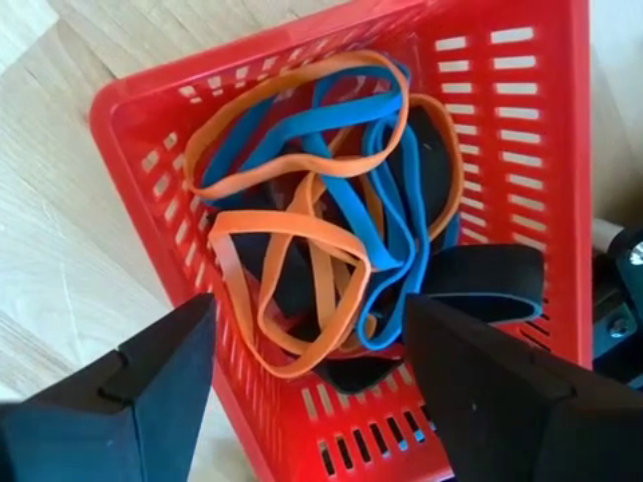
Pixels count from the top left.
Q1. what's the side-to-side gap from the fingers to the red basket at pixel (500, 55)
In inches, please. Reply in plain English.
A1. The arm's lateral step to align the jaws with the red basket at pixel (500, 55) is 2.1 in right.

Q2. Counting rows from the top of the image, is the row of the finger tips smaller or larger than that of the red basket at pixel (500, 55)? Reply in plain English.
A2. The row number is larger for the finger tips.

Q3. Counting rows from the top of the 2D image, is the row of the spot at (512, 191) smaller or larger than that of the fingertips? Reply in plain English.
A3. The row number is smaller for the spot at (512, 191).

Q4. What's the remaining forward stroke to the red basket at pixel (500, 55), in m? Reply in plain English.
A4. Depth-wise, along the approach, the red basket at pixel (500, 55) lies in front of the fingers by 0.036 m.

